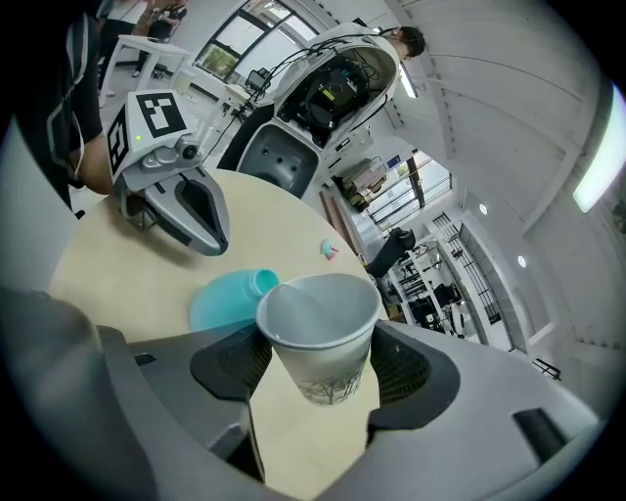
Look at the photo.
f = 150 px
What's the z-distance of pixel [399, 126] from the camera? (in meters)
3.09 m
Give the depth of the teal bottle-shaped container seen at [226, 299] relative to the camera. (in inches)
5 in
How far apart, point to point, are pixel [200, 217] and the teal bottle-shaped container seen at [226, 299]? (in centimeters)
9 cm
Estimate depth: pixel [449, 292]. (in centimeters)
213 cm
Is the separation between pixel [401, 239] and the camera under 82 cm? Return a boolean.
False
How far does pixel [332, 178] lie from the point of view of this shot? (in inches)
167 in
